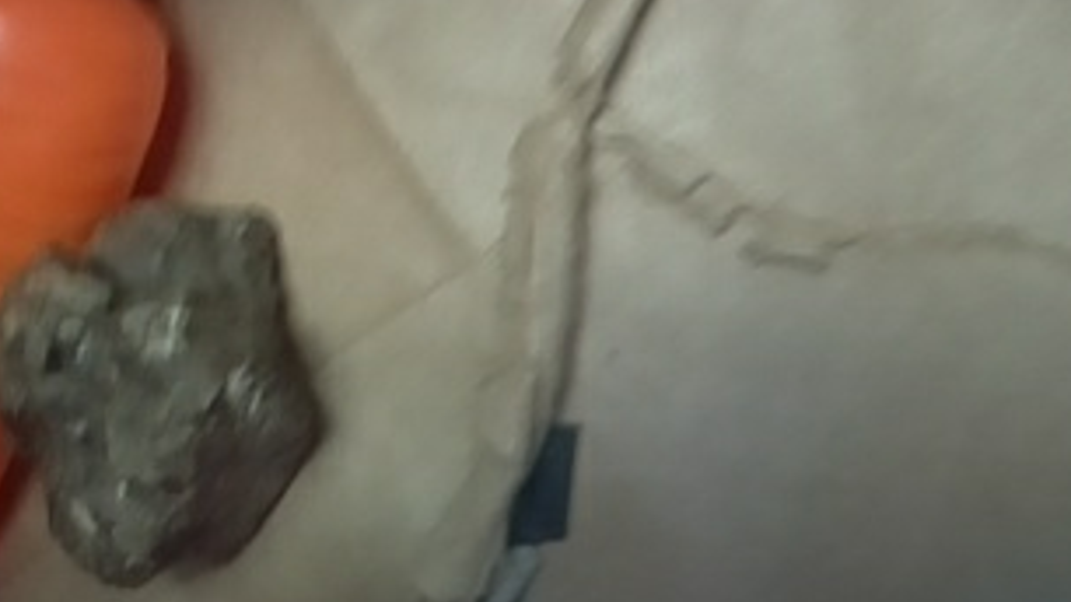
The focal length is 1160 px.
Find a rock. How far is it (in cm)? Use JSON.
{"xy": [148, 369], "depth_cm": 11.5}
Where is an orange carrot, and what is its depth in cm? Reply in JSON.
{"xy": [15, 82], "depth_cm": 11.6}
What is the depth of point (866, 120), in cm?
11.8
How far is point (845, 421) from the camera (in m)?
0.120
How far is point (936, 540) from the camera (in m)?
0.119
